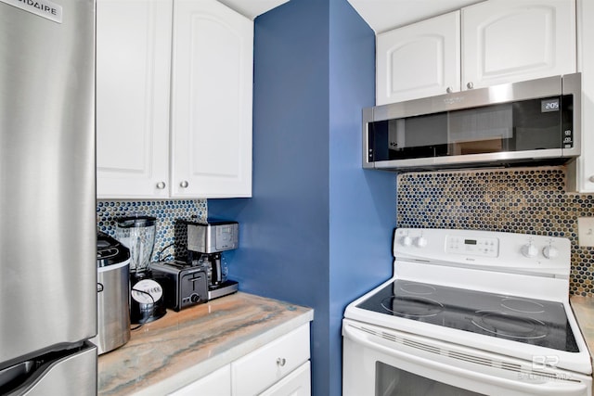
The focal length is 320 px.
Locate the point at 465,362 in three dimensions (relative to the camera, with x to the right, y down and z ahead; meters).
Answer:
(0.55, 0.53, 1.05)

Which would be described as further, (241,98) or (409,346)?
(241,98)

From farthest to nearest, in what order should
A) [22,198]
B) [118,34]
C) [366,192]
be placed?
[366,192], [118,34], [22,198]

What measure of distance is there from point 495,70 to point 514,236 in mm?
770

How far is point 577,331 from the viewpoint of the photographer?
1.10 m

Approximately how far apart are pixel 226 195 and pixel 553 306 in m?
1.45

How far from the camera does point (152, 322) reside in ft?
3.99

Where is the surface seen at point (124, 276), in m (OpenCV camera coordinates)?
(-0.55, 0.25, 1.04)

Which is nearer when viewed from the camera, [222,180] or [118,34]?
[118,34]

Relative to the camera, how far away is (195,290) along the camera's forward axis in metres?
1.37

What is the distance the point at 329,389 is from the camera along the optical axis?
1.29 m

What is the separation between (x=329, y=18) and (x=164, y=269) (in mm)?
1242

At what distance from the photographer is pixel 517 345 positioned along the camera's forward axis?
100cm

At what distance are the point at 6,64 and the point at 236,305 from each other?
1.16 m

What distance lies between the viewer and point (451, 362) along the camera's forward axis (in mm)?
1069

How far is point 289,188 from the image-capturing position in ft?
4.62

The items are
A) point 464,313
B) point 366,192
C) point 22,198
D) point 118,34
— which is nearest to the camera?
point 22,198

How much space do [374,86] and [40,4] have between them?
1414mm

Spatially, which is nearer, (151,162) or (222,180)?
(151,162)

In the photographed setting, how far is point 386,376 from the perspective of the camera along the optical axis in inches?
49.8

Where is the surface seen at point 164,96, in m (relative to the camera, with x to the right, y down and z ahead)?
(-0.48, -0.37, 1.17)

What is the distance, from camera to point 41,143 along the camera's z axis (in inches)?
18.1

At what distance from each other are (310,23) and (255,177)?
2.32 ft
